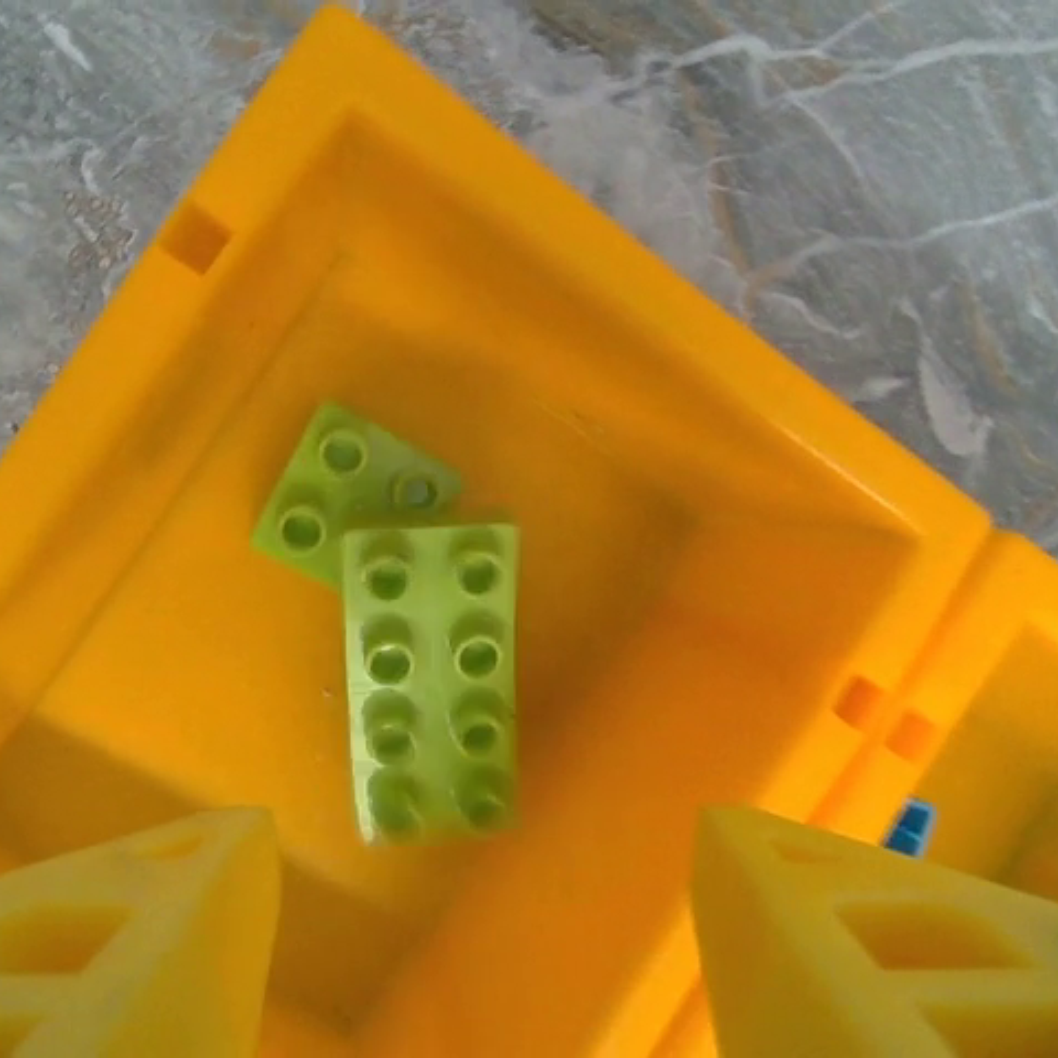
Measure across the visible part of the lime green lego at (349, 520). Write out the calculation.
Actual size ~ 3.1 cm
Opposite edges: (320, 576), (395, 436)
Size in pixels = sqrt((395 - 320)**2 + (576 - 436)**2) = 159 px
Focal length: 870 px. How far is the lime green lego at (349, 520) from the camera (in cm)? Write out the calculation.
Distance = focal length * actual size / size in pixels = 870 * 3.1 / 159 = 17.0 cm
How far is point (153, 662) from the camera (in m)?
0.181
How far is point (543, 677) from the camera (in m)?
0.196
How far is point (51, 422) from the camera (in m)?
0.106
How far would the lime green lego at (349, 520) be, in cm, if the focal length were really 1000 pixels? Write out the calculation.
Distance = focal length * actual size / size in pixels = 1000 * 3.1 / 159 = 19.5 cm
